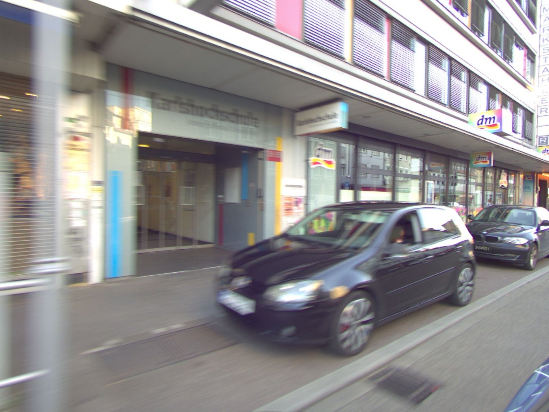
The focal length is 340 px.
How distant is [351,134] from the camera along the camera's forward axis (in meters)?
9.56

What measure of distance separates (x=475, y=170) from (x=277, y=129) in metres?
13.0

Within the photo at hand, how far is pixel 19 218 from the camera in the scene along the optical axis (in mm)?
5164

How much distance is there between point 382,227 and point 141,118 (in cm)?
432

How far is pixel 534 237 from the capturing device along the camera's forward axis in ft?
25.3

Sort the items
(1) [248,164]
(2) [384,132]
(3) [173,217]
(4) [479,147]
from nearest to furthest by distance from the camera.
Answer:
(1) [248,164]
(2) [384,132]
(3) [173,217]
(4) [479,147]

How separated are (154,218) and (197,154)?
16.1 feet

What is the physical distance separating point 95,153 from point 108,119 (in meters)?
0.56

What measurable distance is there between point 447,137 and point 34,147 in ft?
38.0

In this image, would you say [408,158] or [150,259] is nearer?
[150,259]

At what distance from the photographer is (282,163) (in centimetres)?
789

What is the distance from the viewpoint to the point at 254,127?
24.0 ft

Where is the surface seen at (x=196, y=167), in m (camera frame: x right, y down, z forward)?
(-2.04, -0.97, 8.87)

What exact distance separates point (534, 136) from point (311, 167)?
20.8m

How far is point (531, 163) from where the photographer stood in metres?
19.7

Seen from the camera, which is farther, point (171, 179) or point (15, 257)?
point (171, 179)

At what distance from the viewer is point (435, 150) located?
1302 cm

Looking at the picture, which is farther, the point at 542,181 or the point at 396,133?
the point at 542,181

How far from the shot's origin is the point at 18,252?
5160 millimetres

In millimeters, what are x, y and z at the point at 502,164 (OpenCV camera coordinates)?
(11943, -2093, 17940)

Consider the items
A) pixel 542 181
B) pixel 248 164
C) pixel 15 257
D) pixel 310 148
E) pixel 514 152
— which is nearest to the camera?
pixel 15 257

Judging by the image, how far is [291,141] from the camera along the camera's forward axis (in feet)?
26.5

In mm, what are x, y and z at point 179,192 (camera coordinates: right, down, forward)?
(-2401, -324, 8618)
